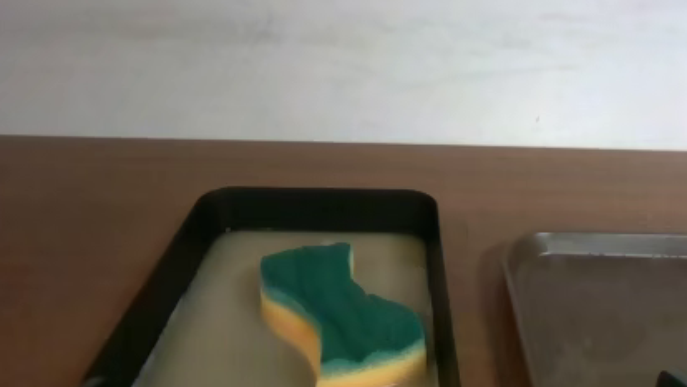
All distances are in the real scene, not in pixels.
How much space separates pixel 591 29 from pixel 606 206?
191 mm

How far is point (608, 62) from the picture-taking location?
21.87 inches

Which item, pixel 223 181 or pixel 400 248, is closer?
pixel 400 248

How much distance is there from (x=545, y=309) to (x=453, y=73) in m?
0.305

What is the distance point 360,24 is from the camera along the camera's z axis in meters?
0.568

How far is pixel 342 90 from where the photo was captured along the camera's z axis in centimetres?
60.4

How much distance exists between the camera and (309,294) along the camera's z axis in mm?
335

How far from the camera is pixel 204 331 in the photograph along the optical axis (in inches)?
13.95

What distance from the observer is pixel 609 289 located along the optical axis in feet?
1.235

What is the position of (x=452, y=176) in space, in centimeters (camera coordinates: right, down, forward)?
(11.2, -1.7, 54.4)

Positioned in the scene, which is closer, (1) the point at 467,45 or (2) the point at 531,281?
(2) the point at 531,281

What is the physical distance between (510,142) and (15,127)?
0.582 meters

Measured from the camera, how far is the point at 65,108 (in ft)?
2.145

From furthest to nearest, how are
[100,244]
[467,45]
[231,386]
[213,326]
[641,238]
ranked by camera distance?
1. [467,45]
2. [100,244]
3. [641,238]
4. [213,326]
5. [231,386]

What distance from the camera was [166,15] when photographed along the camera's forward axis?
23.19 inches

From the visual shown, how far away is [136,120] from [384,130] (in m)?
0.287

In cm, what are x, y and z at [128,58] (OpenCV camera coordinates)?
(-23.4, -14.7, 61.7)

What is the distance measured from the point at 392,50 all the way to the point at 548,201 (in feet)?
0.747

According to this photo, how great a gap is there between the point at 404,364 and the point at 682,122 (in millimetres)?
480

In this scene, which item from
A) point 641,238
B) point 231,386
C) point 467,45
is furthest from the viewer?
point 467,45

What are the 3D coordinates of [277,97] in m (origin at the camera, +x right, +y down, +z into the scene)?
(-0.072, -0.107, 0.616)

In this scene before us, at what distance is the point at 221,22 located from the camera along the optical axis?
1.921 ft
